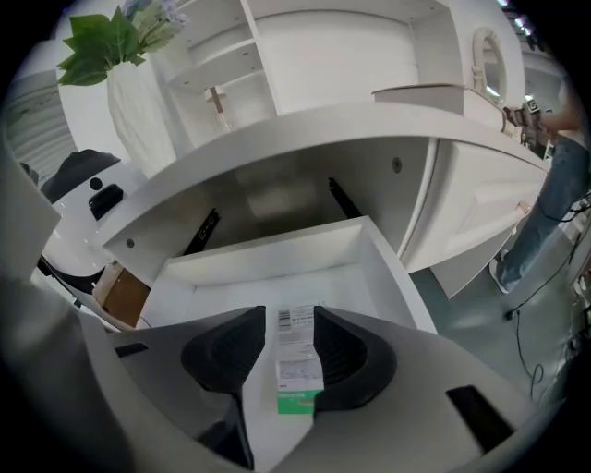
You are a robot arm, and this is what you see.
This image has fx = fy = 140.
How far does the camera sit from point (277, 335) (metres)? Answer in JSON.
=> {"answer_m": 0.159}
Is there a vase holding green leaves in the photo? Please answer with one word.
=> Yes
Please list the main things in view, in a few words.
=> Gripper, small box, open drawer, vase with flowers, shelves, person
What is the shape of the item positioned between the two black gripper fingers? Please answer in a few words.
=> Rectangular box shape
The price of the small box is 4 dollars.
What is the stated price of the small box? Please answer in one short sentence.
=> The stated price of the small box is 4 dollars.
